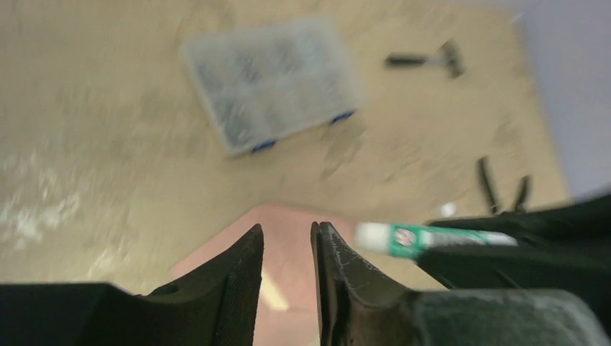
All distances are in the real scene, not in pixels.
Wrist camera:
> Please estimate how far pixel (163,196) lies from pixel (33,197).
0.109 m
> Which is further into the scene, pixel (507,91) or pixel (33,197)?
Pixel (507,91)
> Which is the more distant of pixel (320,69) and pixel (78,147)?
Pixel (320,69)
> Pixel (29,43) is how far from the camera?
0.304 m
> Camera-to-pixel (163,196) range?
0.327 m
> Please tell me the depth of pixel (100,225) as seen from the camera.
0.298 m
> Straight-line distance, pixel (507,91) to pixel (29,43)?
0.766 m
